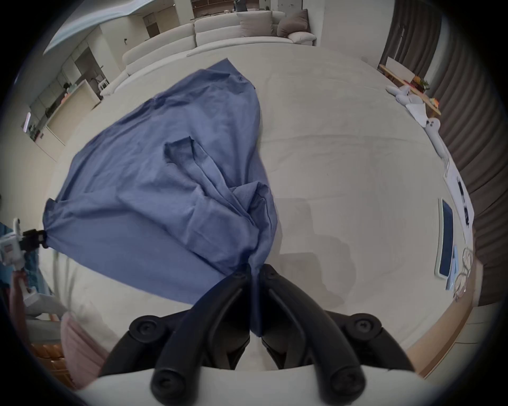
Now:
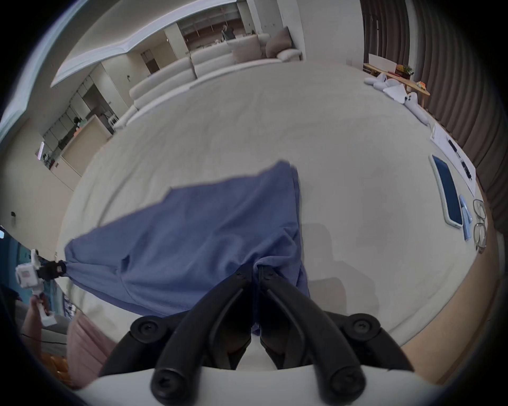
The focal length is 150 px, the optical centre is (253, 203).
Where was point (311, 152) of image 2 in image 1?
[318, 184]
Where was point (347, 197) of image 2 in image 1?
[347, 256]
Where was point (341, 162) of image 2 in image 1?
[351, 206]
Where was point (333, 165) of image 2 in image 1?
[342, 209]
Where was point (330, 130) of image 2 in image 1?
[346, 152]
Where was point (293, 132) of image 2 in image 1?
[300, 146]
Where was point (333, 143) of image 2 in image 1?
[347, 174]
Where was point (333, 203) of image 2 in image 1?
[331, 264]
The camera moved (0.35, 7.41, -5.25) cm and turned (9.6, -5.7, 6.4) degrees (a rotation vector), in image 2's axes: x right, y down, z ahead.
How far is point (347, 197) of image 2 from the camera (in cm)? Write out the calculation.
Match in image 1: (347, 256)
Lens distortion: too large to triangulate
Depth by eye ≈ 16.7 cm
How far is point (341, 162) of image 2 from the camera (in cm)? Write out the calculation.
Match in image 1: (351, 206)
Lens distortion: too large to triangulate
Depth by eye ≈ 19.3 cm
